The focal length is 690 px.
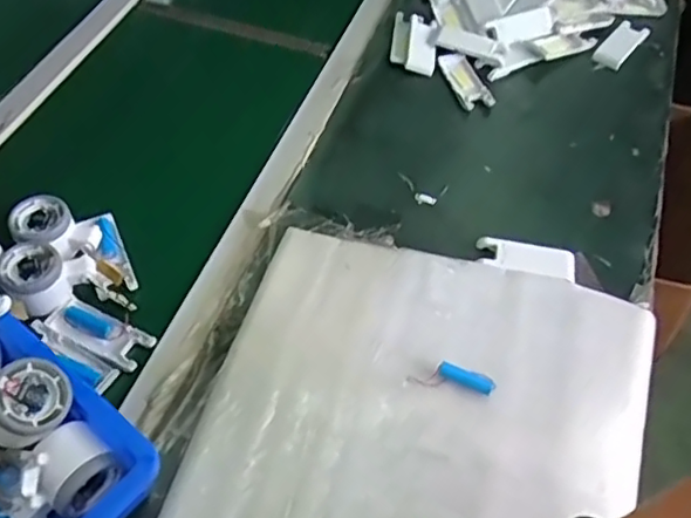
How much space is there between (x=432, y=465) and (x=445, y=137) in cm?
43.1

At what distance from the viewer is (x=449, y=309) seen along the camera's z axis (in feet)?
2.23

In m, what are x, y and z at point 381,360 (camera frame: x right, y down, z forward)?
(0.033, 0.094, 0.642)

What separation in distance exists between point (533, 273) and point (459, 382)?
0.524ft

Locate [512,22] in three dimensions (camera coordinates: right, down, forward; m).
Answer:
(0.225, -0.319, 0.935)

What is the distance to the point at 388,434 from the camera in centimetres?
60.1

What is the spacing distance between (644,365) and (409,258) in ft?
0.80

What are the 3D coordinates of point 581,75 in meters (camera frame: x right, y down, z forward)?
(0.312, -0.242, 0.916)

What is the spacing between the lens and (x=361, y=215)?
767 mm

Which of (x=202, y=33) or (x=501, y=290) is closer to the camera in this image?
(x=501, y=290)

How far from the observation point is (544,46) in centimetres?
93.3

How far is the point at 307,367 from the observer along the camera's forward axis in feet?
2.08

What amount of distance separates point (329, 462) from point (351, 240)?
0.24 metres

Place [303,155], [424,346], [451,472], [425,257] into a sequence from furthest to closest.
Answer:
[303,155] > [425,257] > [424,346] > [451,472]

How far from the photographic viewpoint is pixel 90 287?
2.213 feet

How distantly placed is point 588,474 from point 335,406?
0.22 m

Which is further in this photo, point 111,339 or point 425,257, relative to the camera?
point 425,257

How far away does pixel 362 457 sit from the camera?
59.1cm

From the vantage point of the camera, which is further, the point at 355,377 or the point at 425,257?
the point at 425,257

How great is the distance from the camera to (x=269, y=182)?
0.77m

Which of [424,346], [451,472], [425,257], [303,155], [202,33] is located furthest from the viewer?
[202,33]

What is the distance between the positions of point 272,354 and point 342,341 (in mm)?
67

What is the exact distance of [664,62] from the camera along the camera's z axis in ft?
3.01
